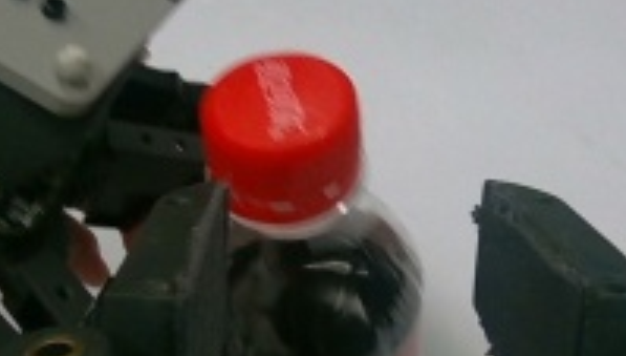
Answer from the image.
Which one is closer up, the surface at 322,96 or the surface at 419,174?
The surface at 322,96.
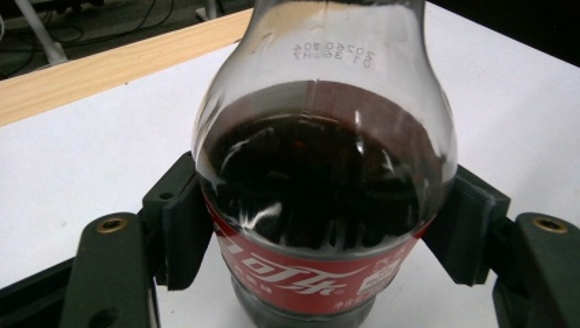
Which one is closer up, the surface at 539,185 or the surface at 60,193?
The surface at 60,193.
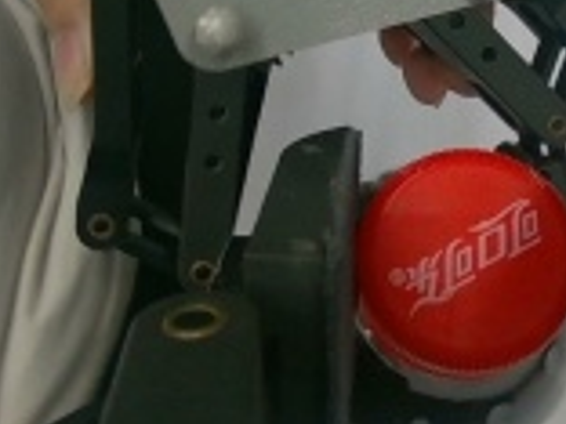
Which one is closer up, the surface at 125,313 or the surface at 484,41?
The surface at 484,41.
